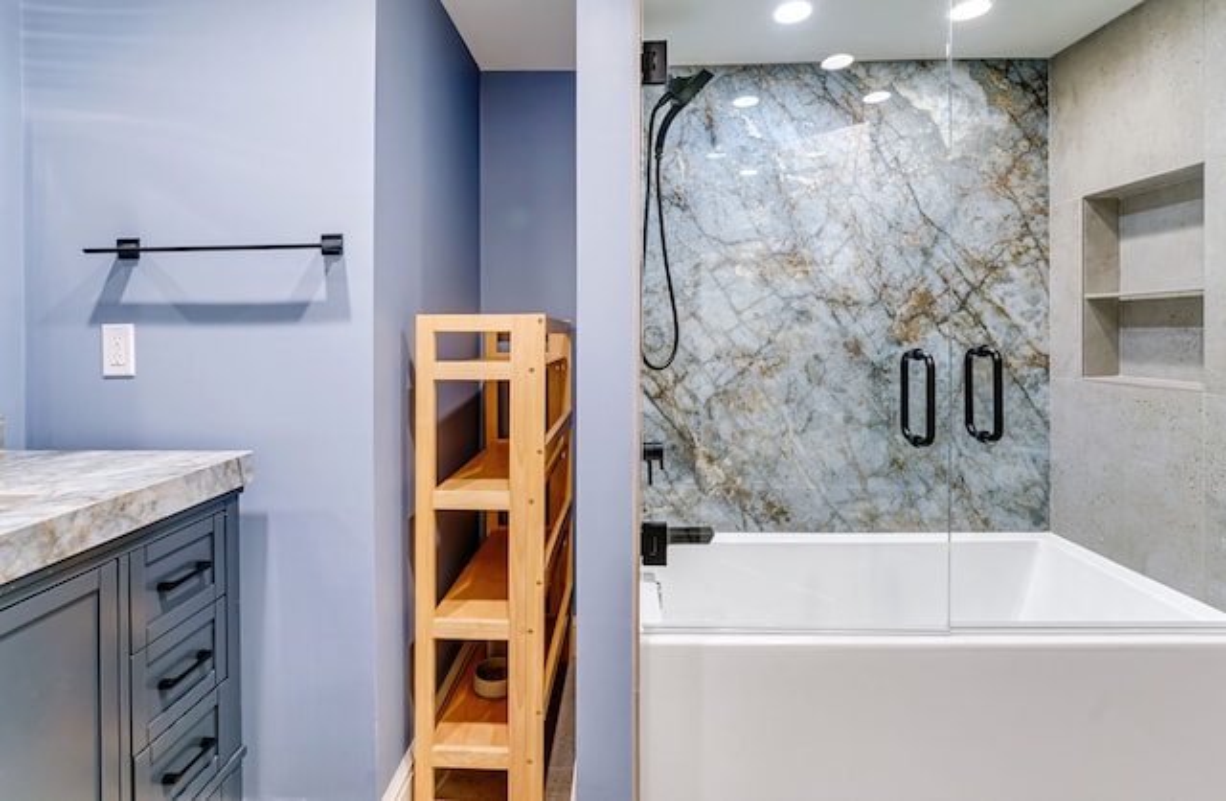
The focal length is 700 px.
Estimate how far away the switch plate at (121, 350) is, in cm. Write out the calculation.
Endpoints: (118, 323), (119, 378)
True size ≈ 13.0 cm
Size in pixels = √((119 - 118)² + (378 - 323)²) = 55 px
Depth = focal length × true size / size in pixels = 700 × 13.0 / 55 = 165.5 cm
